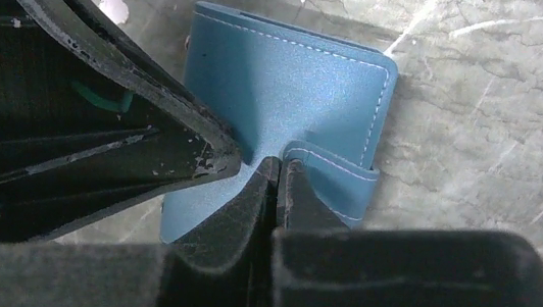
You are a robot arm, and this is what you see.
Camera-wise, the point at (149, 11) or the card holder at (289, 92), which is closer?
=> the card holder at (289, 92)
What's the length of the vector from the card holder at (289, 92) to the point at (167, 174)?
=> ~49 mm
How far is the point at (167, 174) from where the picture was taken?
=> ~147 mm
Estimate how far from the lens the point at (474, 23) is.
=> ~139 mm
So how far away from us is the point at (439, 158) in this picture?
=> ~156 mm
What is the depth value of the point at (164, 150)?
=> ~141 mm
Please report the distance between the lens and the point at (198, 130).
=> ~141 mm
The point at (164, 150) and the point at (198, 130): distance?
=> ~12 mm
